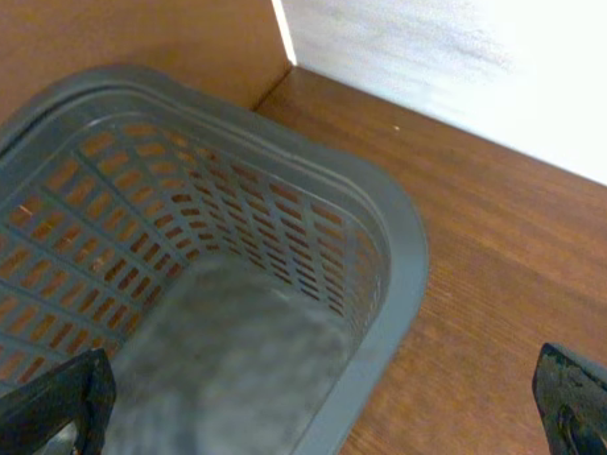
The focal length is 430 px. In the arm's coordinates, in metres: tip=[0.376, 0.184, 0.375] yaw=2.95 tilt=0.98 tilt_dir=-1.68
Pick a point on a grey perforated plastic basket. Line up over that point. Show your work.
Grey perforated plastic basket: pixel (133, 180)
Going straight down, the gripper lands at: (353, 416)
Error right in the picture ≈ -0.205 m
Error up in the picture ≈ 0.210 m
Picture right, in the arm's axes = (cos(yaw), sin(yaw)) = (cos(2.95), sin(2.95)) = (-0.982, 0.190)
Picture up, in the arm's axes = (-sin(yaw), cos(yaw)) = (-0.190, -0.982)
Move = error right × picture right + error up × picture up = -0.205 × (-0.982, 0.190) + 0.210 × (-0.190, -0.982) = (0.161, -0.245) m
New position = tip + move = (0.376, 0.184) + (0.161, -0.245) = (0.537, -0.061) m
Distance to move = √(0.161² + (-0.245)²) = 0.293 m
Lined up before moving (within 0.02 m)? 0.293 ≥ 0.02, so no
